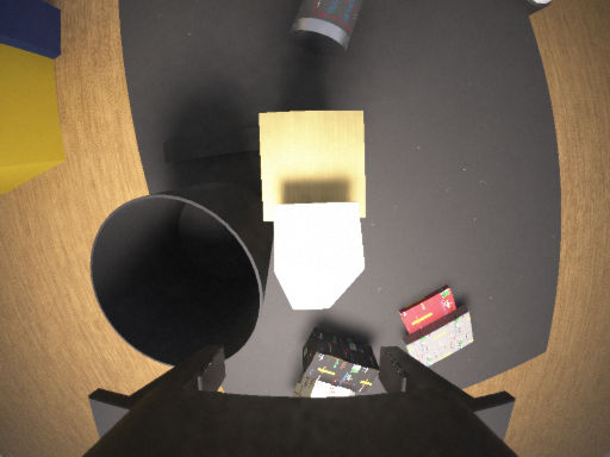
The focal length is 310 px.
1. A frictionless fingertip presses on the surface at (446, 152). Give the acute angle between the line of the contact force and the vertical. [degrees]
0 deg.
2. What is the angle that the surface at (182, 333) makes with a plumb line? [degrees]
2 deg.
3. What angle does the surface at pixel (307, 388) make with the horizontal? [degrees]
88 deg.
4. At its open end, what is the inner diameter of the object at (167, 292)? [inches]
5.1 in.
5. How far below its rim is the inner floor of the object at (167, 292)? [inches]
6.7 in.
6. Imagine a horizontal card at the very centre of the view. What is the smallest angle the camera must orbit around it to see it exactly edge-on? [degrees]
77 deg.
